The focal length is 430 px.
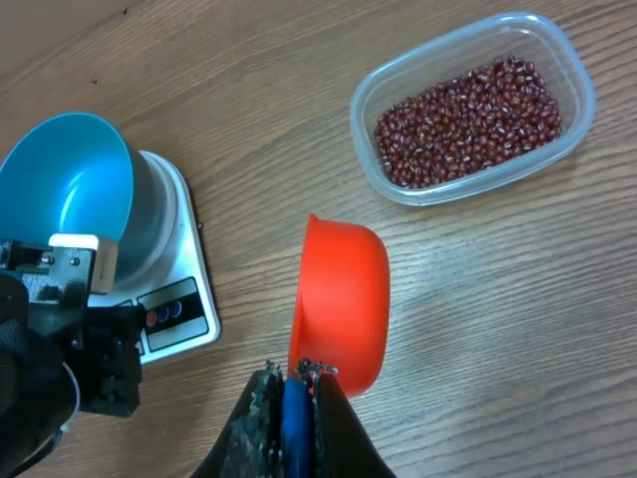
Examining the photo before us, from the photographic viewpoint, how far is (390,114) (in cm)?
36.3

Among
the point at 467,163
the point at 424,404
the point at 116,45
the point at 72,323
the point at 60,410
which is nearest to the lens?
the point at 60,410

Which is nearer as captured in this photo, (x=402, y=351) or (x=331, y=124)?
(x=402, y=351)

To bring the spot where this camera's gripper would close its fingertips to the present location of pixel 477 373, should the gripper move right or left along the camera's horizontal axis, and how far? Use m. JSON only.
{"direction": "right", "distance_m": 0.126}

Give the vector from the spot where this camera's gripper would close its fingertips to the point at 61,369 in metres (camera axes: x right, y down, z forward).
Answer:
(-0.157, 0.047, 0.167)

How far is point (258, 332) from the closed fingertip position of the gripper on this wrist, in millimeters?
310

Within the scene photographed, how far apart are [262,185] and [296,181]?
0.036m

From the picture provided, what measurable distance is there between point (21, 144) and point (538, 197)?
0.456 m

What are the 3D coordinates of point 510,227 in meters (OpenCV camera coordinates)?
(0.155, -0.009, 0.352)

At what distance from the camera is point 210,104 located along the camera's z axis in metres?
0.465

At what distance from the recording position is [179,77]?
48.5 cm

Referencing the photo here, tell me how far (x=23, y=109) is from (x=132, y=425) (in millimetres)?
433

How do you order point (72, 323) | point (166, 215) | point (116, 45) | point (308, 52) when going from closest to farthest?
point (72, 323), point (166, 215), point (308, 52), point (116, 45)

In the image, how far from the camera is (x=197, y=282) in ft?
1.319

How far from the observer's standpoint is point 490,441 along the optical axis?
0.325m

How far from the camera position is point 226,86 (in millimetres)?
464

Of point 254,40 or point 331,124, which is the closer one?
point 331,124

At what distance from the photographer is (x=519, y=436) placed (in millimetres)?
320

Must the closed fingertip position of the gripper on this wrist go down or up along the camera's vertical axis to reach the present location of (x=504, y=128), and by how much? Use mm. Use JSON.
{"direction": "up", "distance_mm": 117}

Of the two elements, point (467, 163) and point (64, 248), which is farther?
point (467, 163)

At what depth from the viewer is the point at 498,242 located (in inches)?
13.85

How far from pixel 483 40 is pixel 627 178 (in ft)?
0.501

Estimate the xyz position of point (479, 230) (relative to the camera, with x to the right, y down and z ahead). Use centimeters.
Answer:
(13.2, -0.7, 35.8)

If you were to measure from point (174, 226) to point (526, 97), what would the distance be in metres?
0.324

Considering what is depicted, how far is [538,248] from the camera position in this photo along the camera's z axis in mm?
342

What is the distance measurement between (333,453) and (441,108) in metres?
0.328

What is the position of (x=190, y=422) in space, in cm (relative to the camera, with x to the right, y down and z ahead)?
(-11.9, 17.1, 39.8)
